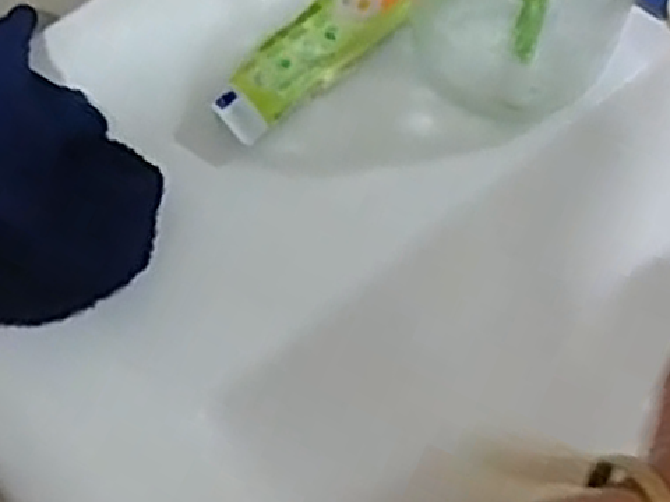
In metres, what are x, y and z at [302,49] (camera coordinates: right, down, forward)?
(-0.014, -0.085, 0.456)

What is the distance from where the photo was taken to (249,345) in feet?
1.379

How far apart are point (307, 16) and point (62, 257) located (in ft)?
0.487

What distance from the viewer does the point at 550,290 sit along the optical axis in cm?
50.0

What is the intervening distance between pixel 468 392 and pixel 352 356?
74mm

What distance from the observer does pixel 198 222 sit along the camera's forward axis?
1.444 ft

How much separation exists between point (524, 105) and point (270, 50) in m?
0.108

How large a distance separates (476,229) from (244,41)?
5.01 inches

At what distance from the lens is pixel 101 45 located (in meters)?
0.456

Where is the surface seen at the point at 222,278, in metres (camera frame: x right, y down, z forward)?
(-0.044, 0.011, 0.432)

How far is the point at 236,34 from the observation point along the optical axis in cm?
46.6

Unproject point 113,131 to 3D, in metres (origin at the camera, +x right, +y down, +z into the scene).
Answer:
(-0.089, -0.048, 0.441)

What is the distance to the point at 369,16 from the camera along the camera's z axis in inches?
18.34

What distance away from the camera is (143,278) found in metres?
0.427

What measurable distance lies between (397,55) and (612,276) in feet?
0.498

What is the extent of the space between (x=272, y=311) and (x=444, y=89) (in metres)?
0.122

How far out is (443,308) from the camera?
45.7 cm

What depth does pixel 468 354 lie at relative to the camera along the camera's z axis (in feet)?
1.550
